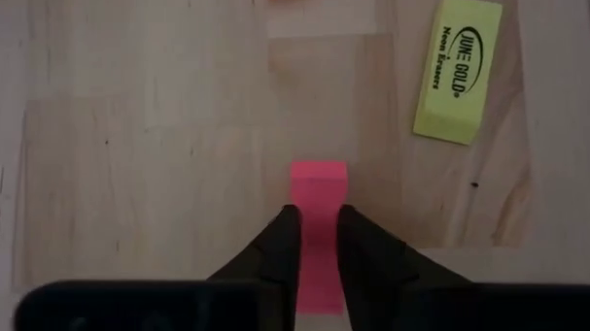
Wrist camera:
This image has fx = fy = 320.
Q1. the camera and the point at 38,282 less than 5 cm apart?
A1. no

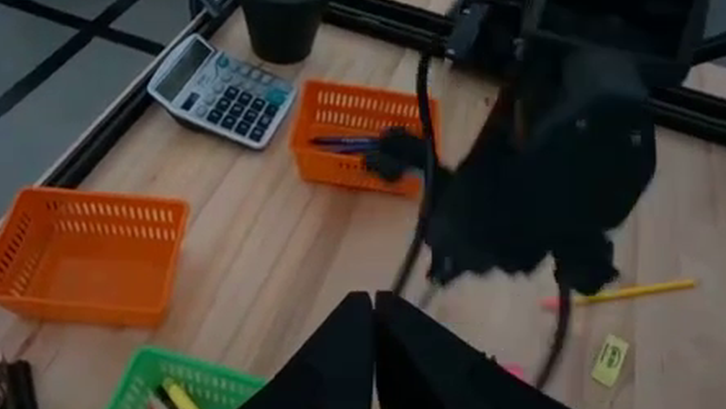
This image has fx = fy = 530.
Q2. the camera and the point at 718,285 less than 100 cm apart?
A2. yes

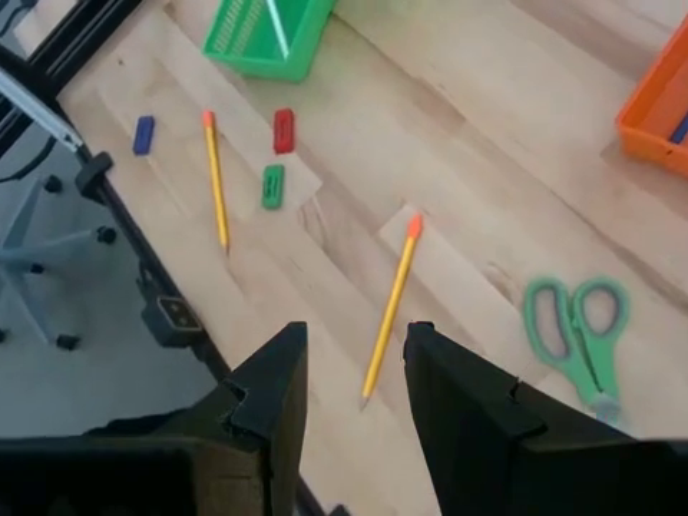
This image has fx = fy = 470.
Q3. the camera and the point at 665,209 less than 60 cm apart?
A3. yes

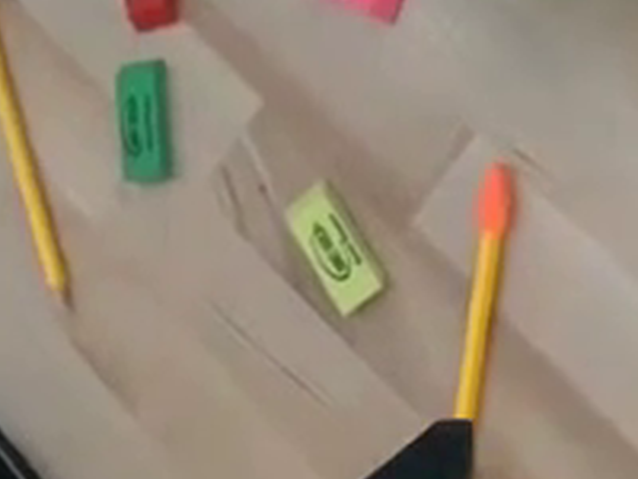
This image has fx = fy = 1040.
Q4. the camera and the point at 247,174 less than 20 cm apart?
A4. no

